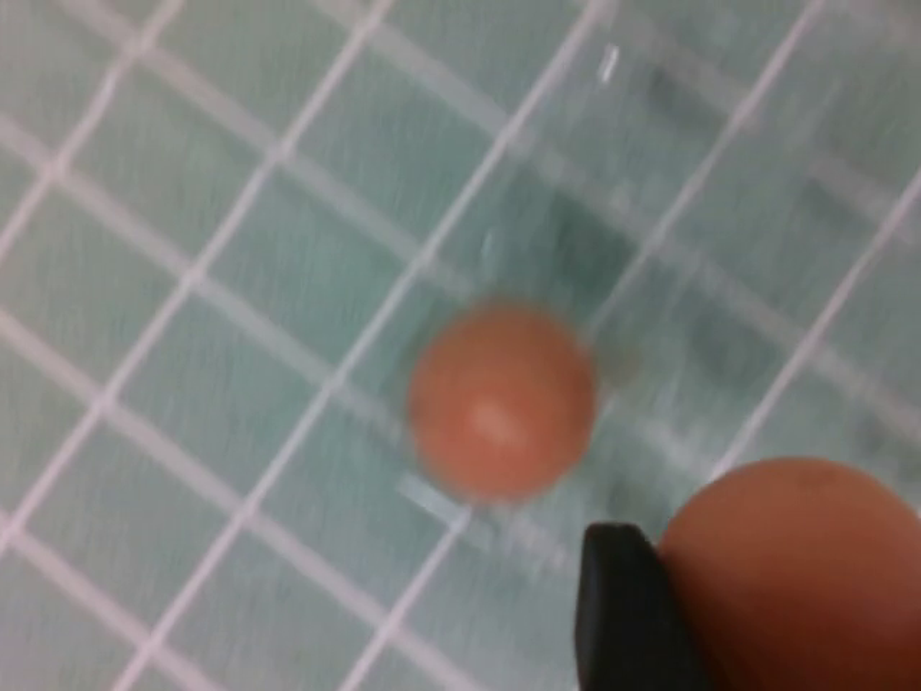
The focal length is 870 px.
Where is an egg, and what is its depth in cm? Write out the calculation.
Pixel: (504, 382)
Edges: (427, 468), (576, 339)
Apparent size = sqrt((576 - 427)**2 + (468 - 339)**2) = 197 px
Physical size ~ 4.4 cm
Distance from the camera = focal length * physical size / apparent size = 870 * 4.4 / 197 = 19.4 cm
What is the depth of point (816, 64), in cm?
23.5
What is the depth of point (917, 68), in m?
0.234
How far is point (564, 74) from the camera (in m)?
0.238
